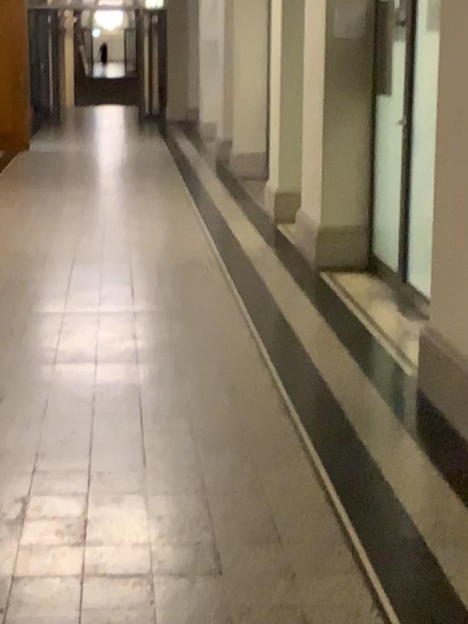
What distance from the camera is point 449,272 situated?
14.6 ft

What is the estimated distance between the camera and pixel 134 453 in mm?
4237

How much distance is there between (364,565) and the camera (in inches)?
134

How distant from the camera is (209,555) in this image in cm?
345

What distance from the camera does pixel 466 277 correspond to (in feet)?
14.3

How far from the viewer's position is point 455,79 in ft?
13.7
